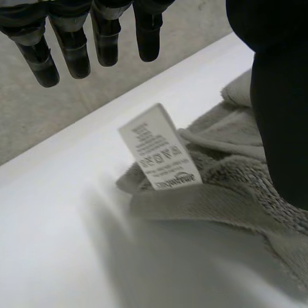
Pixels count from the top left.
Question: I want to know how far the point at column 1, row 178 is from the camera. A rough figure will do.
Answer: About 51cm.

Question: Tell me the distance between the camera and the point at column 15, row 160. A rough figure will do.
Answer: About 57cm.

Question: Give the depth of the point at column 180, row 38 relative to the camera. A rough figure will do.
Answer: About 70cm.

